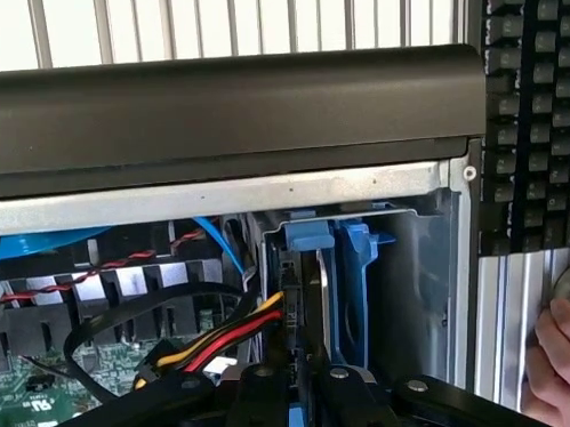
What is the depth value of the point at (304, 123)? 14.1cm.
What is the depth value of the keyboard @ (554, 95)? 30.7cm.
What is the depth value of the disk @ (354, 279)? 20.3cm.
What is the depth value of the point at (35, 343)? 21.4cm.
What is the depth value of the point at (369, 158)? 14.8cm.
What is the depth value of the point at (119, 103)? 13.1cm.
